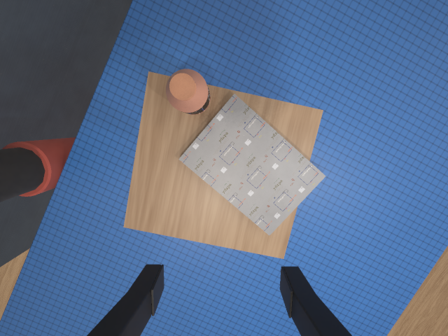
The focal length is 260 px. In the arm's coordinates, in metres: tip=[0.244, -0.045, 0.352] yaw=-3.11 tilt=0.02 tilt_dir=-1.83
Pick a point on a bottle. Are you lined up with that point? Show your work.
Bottle: pixel (188, 92)
Going straight down, the gripper lands at: (222, 180)
Gap right in the picture ≈ -0.040 m
Gap up in the picture ≈ 0.125 m
Picture right, in the arm's axes = (cos(yaw), sin(yaw)) = (cos(-3.11), sin(-3.11)) = (-1.000, -0.032)
Picture up, in the arm's axes = (-sin(yaw), cos(yaw)) = (0.032, -1.000)
Move = gap right × picture right + gap up × picture up = -0.040 × (-1.000, -0.032) + 0.125 × (0.032, -1.000) = (0.044, -0.124) m
Target = tip + move = (0.244, -0.045) + (0.044, -0.124) = (0.288, -0.169) m
Length of the move = √(0.044² + (-0.124)²) = 0.132 m
Lined up (within 0.02 m)? 0.132 ≥ 0.02, so no
